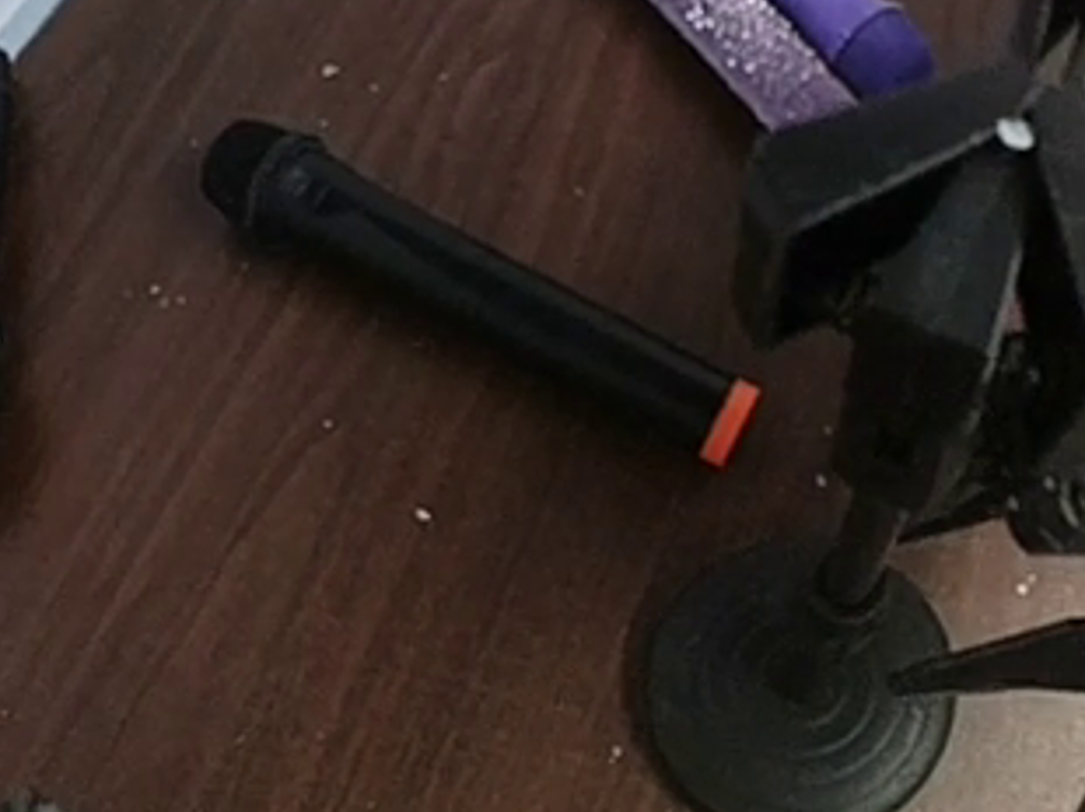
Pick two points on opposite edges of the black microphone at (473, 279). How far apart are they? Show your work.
Real size ≈ 23.8 cm
Opposite edges: (209, 150), (746, 414)
Apparent size = √((746 - 209)² + (414 - 150)²) = 598 px
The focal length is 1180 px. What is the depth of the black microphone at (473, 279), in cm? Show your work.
Depth = focal length × real size / apparent size = 1180 × 23.8 / 598 = 47.0 cm
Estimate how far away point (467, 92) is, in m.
0.540
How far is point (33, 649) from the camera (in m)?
0.395
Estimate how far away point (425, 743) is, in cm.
38.5
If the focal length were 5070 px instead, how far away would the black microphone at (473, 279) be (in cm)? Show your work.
Depth = focal length × real size / apparent size = 5070 × 23.8 / 598 = 201.8 cm
